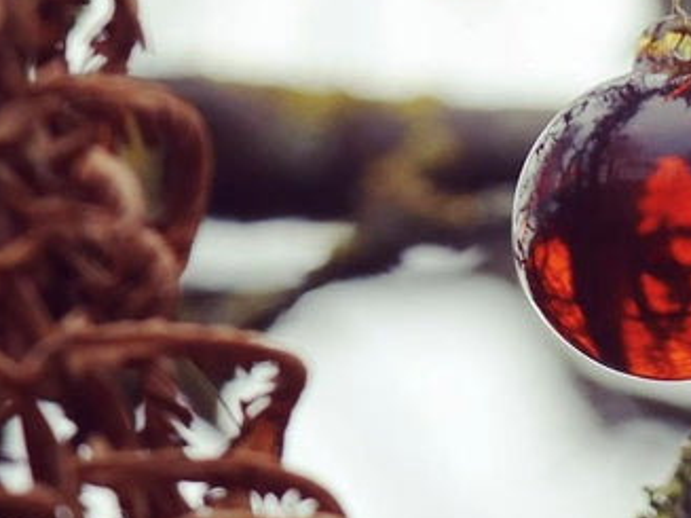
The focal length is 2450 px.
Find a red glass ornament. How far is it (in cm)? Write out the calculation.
Position in the image: (670, 216)
Opposite edges: (662, 377), (679, 13)
Apparent size = √((679 - 662)² + (377 - 13)²) = 364 px
Physical size ≈ 6.7 cm
Distance = focal length · physical size / apparent size = 2450 · 6.7 / 364 = 45.1 cm
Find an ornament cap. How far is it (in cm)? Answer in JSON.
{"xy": [679, 43], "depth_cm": 49.6}
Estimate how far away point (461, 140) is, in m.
0.709
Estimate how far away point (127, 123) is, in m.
0.372
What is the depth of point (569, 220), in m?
0.455
